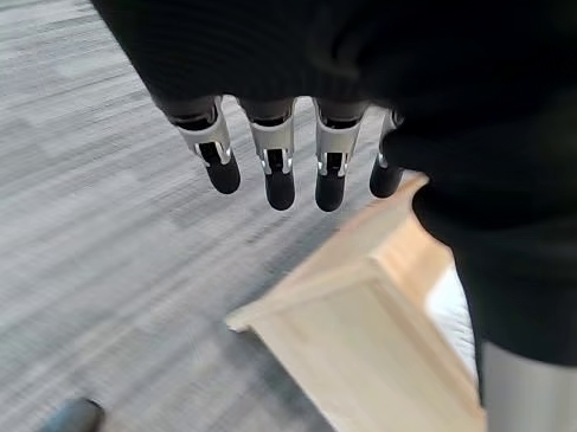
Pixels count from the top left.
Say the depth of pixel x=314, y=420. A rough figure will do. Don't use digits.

Six hundred thirty-six millimetres.

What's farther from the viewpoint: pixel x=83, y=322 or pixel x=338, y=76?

Pixel x=83, y=322.

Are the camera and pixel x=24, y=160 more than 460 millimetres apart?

Yep.

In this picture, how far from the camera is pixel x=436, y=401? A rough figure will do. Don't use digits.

Three hundred forty-four millimetres.

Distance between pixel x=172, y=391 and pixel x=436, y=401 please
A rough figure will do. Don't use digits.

Four hundred seven millimetres.

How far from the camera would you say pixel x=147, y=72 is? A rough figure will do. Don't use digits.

Eighty-three millimetres.

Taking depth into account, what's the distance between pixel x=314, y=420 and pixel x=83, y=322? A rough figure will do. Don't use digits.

Four hundred sixteen millimetres.

